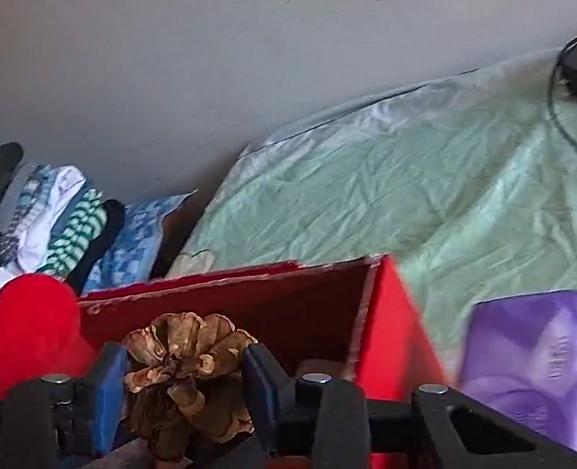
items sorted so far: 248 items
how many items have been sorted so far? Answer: 248 items
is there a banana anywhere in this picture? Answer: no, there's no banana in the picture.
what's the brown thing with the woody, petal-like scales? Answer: a pine cone
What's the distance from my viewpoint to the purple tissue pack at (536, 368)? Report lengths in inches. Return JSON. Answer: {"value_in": 7.7}
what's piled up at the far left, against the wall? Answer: it looks like a pile of folded clothes or fabric.
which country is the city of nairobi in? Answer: kenya
